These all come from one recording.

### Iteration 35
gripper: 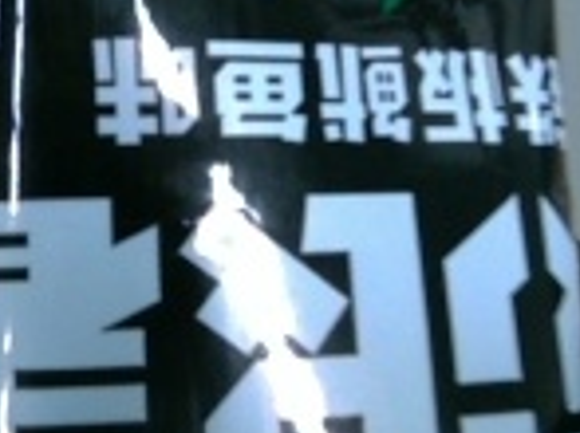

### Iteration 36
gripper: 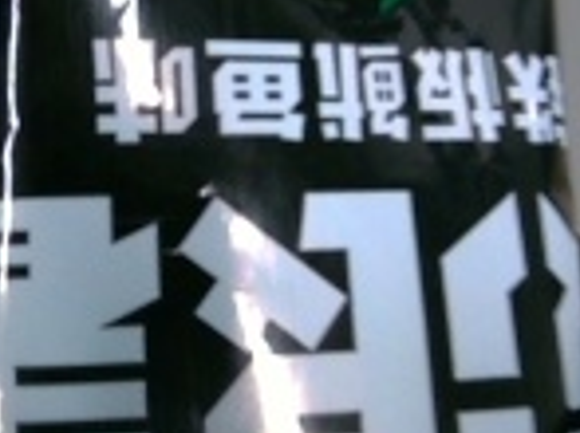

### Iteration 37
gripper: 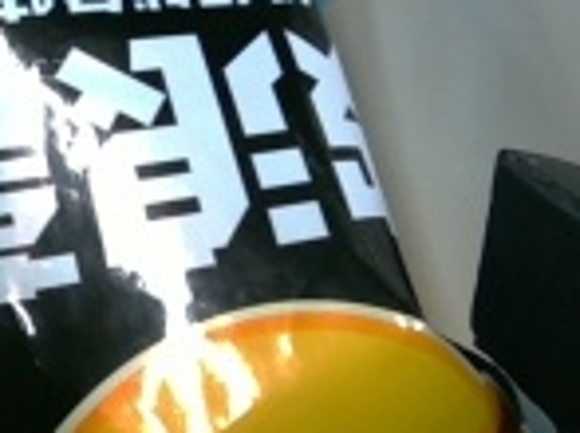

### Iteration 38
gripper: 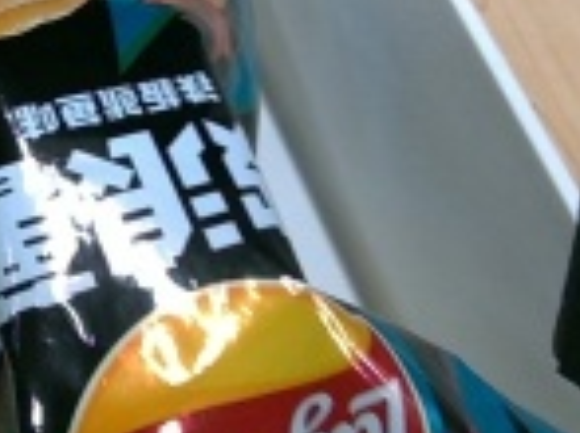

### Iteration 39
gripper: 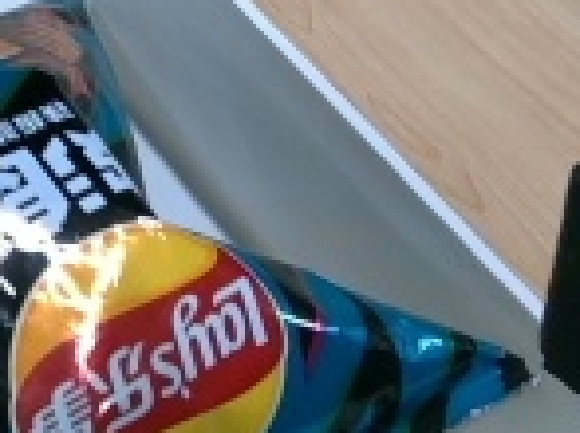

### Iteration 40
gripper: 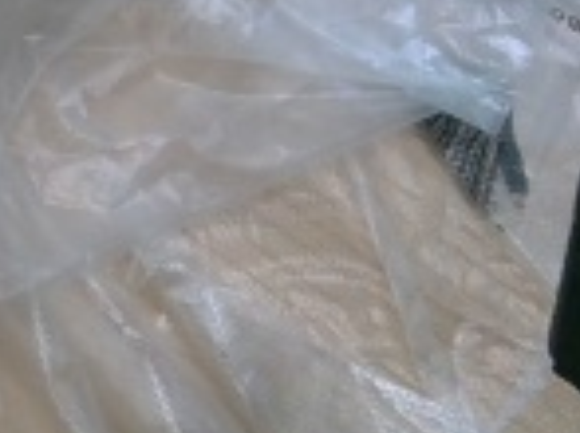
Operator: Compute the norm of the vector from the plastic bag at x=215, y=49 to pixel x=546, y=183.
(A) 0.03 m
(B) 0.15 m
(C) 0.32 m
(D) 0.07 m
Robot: D
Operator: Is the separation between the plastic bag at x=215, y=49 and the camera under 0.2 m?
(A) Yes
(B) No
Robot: A
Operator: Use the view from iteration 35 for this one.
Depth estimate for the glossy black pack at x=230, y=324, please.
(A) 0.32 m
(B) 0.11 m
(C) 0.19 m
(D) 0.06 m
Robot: D
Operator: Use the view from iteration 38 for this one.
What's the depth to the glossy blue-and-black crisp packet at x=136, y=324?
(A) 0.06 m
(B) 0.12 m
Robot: B
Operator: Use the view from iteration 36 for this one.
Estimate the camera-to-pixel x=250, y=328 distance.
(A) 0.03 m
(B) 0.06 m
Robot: B
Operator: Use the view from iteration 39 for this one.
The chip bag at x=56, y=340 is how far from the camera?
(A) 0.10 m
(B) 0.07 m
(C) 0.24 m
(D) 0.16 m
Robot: D
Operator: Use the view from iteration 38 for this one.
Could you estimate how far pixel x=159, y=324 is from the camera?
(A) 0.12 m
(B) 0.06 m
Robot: A
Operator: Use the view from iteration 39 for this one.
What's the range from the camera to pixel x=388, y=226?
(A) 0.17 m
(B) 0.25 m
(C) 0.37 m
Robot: B
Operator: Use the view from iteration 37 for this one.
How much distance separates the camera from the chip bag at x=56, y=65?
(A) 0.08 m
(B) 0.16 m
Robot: A
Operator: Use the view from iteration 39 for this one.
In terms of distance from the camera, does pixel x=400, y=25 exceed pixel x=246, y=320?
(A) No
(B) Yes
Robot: B
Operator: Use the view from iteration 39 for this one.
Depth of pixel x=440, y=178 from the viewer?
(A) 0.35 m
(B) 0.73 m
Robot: A
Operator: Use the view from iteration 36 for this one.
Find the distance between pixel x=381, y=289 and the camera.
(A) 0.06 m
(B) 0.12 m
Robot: A
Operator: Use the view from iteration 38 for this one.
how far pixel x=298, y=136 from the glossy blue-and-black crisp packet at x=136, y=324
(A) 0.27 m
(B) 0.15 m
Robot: B
